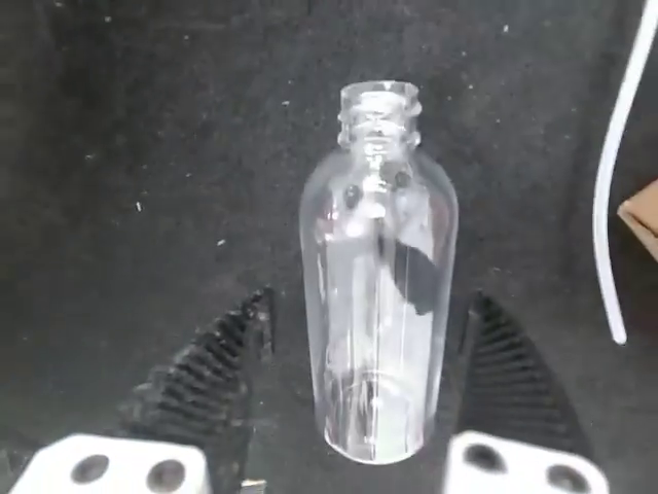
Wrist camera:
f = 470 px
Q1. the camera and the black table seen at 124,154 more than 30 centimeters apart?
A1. No.

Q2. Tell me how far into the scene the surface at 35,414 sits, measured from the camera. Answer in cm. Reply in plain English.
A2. In camera coordinates, the surface at 35,414 has a depth of 19.8 centimeters.

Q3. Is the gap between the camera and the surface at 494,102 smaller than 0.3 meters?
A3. Yes.

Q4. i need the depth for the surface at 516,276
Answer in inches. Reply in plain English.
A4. The surface at 516,276 lies at roughly 6.1 inches from the camera.

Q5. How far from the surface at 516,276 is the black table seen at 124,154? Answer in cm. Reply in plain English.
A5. A straight line from the black table seen at 124,154 to the surface at 516,276 would be 12.9 centimeters long.

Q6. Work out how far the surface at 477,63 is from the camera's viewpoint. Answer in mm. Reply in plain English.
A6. The distance from the camera to the surface at 477,63 is 120 millimeters.

